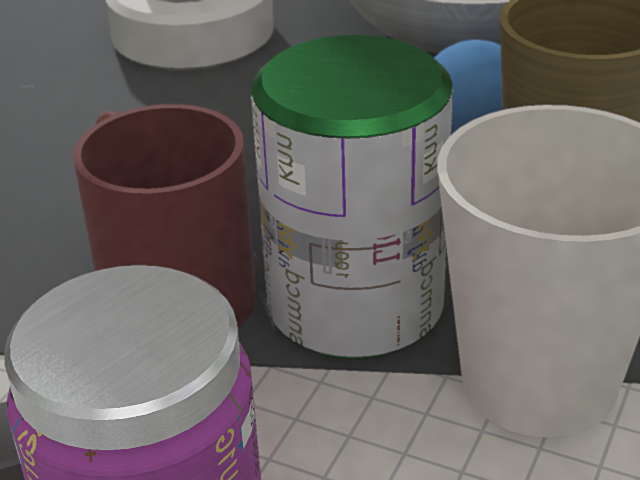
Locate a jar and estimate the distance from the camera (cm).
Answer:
[131,381], 29.6 cm

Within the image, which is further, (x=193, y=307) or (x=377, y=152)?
(x=377, y=152)

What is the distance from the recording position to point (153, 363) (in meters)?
0.302

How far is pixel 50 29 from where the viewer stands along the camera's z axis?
0.707 meters

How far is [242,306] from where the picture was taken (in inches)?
18.35

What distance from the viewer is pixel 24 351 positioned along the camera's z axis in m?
0.307

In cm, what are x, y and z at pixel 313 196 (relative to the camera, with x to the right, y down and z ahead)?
(-0.2, -1.6, 40.3)

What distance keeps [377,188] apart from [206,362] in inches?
4.77

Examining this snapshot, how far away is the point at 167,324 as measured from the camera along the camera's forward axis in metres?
0.315

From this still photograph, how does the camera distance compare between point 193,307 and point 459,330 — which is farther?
point 459,330

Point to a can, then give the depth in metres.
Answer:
(352,192), 0.399 metres

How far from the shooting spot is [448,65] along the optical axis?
21.31 inches

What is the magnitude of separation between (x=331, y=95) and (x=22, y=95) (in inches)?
11.63

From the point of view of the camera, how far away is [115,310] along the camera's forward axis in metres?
0.320

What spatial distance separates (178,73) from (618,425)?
34.6 cm

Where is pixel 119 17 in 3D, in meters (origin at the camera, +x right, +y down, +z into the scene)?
(-0.116, -0.128, 0.650)

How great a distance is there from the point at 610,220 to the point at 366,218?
0.303 feet

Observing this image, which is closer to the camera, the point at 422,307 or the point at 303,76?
the point at 303,76

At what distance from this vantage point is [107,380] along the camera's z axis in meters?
0.297
